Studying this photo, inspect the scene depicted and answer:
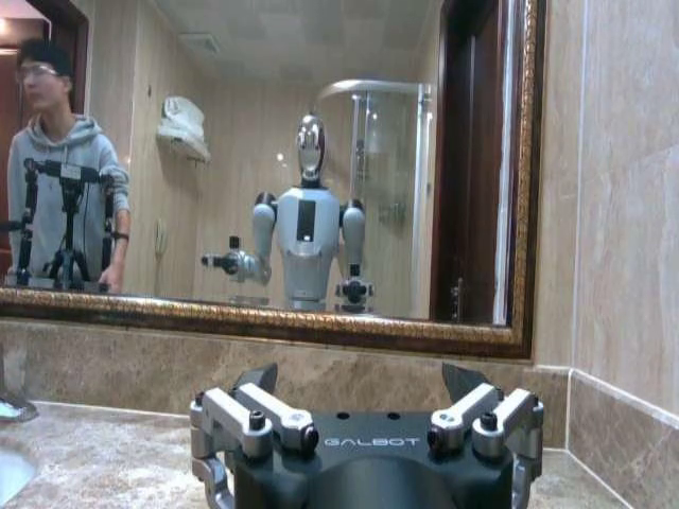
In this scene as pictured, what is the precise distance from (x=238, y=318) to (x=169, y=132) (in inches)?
83.09

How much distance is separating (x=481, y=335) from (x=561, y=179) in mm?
262

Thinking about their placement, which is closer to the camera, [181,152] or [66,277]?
[66,277]

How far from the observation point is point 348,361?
2.301 ft

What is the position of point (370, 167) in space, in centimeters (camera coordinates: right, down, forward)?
(21.3, -52.3, 255.4)

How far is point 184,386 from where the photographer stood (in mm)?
707

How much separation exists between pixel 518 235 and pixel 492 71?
971 millimetres

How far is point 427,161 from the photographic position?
2.267m

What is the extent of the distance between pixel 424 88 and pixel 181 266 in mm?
2096

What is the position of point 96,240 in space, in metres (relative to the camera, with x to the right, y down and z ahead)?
(-1.108, -0.071, 1.542)

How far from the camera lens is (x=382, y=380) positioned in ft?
2.291

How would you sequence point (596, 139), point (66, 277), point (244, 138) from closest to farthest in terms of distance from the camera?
point (596, 139), point (66, 277), point (244, 138)

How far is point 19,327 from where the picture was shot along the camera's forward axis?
2.339 feet

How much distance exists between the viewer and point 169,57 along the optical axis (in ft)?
8.019

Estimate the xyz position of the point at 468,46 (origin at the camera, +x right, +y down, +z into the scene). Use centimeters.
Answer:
(63.7, -81.2, 172.4)

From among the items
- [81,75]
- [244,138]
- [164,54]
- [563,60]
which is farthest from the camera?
[244,138]

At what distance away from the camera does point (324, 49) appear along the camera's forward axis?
2653mm

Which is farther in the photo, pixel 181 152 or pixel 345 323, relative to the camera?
pixel 181 152

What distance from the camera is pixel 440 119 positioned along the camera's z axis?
1.779 meters

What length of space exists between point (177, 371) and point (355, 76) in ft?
8.425

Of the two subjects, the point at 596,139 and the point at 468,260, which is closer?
the point at 596,139

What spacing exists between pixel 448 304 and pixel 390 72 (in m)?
1.699

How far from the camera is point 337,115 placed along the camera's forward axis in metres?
2.543
